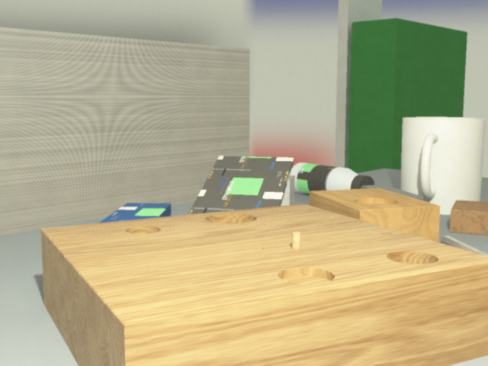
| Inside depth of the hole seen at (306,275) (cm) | 0.4 |
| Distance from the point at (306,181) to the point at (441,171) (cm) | 18.1 |
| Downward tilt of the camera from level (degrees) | 8 |
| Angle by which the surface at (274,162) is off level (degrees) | 21 |
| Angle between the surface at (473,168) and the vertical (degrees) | 1 |
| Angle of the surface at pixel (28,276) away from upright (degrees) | 90 |
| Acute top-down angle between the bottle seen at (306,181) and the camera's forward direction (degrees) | 38 |
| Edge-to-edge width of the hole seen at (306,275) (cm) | 2.6 |
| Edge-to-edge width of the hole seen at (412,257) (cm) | 2.6 |
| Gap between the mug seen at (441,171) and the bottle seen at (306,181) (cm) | 3.2 |
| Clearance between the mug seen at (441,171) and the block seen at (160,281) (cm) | 23.3 |
